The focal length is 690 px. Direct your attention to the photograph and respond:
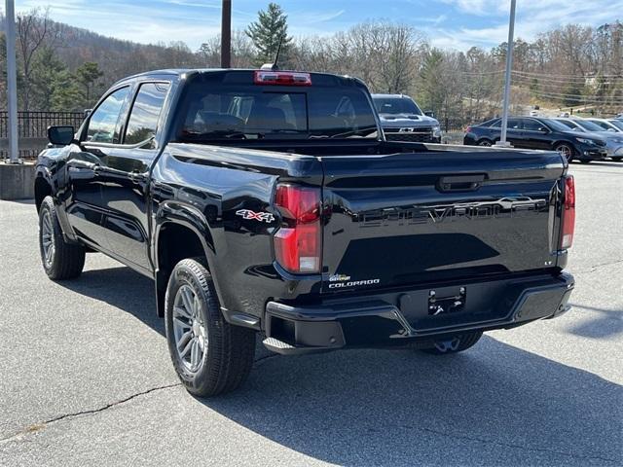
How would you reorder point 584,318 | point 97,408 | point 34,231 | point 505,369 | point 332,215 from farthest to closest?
point 34,231, point 584,318, point 505,369, point 97,408, point 332,215

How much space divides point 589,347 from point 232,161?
10.4ft

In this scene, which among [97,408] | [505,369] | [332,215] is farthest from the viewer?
[505,369]

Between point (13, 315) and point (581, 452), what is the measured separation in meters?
4.34

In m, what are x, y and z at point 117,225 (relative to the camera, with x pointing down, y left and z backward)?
(-0.06, 1.45, -5.18)

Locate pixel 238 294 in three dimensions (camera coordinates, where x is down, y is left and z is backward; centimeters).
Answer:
(32, 38, -363)

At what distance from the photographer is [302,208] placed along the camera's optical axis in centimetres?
325

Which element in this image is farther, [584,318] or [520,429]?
[584,318]

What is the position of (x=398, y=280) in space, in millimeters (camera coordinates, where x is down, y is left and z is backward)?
(243, -449, -3572)

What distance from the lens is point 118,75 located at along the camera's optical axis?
4828 centimetres

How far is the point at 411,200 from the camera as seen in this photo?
11.5 feet

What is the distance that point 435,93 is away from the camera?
5719 cm

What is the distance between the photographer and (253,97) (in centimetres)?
504

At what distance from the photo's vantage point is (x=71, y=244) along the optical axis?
21.3 ft

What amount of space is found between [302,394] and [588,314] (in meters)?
3.11

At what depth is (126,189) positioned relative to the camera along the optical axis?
4.97 meters

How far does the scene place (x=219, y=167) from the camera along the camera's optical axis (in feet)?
12.7

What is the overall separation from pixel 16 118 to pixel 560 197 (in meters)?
11.5

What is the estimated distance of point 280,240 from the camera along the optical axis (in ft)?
10.9

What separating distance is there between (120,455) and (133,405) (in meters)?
0.61

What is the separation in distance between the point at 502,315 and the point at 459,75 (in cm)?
6399

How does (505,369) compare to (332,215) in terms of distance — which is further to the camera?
(505,369)

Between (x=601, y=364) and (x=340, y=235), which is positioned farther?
(x=601, y=364)
